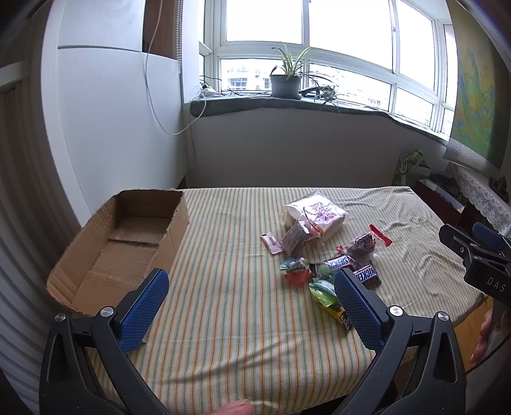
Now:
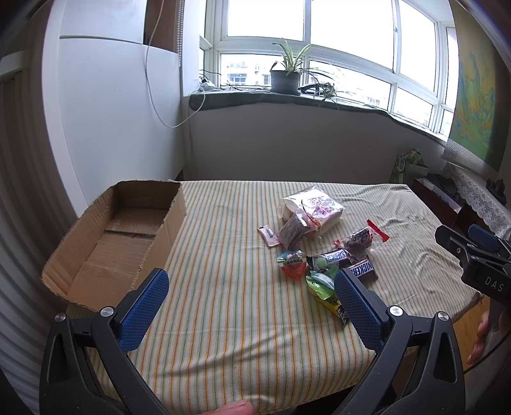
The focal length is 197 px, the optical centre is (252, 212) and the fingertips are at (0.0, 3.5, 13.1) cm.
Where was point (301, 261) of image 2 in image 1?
[304, 268]
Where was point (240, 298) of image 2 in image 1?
[243, 306]
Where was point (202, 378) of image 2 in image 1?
[206, 384]
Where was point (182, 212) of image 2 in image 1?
[185, 221]
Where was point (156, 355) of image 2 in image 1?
[161, 362]
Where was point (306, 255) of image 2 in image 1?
[309, 262]
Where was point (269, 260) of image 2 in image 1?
[272, 268]
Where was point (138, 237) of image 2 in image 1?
[141, 245]
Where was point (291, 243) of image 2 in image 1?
[294, 250]
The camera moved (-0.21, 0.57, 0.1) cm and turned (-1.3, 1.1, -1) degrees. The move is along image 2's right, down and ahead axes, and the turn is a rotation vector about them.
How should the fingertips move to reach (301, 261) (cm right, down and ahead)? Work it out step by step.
Match in image 1: (304, 268)
Lens distortion: small
With the camera's turn undone = (304, 268) rotated by (1.3, -1.1, 1) degrees = (299, 264)
Disparity in y = 264 - 261 = 3 px, too small to triangulate
Estimated depth ~ 25.8 cm
Right of the camera ~ 6.8 cm
Down from the camera ~ 6.6 cm
From the fingertips = (right, down, depth) - fingertips = (6.8, 6.6, 25.8) - (0.0, 3.5, 13.1) = (6.8, 3.1, 12.7) cm
Would the fingertips close on that exact spot? no
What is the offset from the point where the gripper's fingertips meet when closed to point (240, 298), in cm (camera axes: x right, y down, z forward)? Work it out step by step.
Match in image 1: (243, 306)
Lens distortion: small
With the camera's turn undone = (243, 306) rotated by (1.3, -1.1, 1) degrees = (238, 300)
Disparity in x = 238 - 240 = -2 px, too small to triangulate
Estimated depth ~ 22.9 cm
Right of the camera ~ -1.5 cm
Down from the camera ~ 10.6 cm
From the fingertips = (right, down, depth) - fingertips = (-1.5, 10.6, 22.9) - (0.0, 3.5, 13.1) = (-1.5, 7.1, 9.8) cm
Would the fingertips close on that exact spot? no
